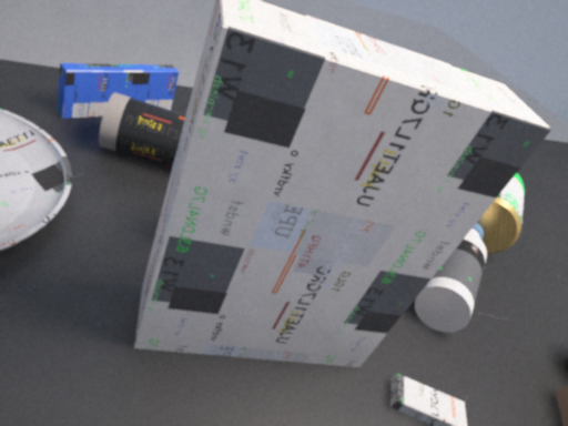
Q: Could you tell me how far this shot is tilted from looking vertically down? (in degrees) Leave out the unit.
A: 54
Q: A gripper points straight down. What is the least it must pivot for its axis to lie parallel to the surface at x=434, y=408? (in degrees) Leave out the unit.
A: 89
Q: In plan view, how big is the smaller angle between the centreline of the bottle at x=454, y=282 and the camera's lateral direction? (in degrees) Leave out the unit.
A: 60
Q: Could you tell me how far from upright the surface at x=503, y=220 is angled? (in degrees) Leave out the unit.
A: 0
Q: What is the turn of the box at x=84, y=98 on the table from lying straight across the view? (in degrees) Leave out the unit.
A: 40
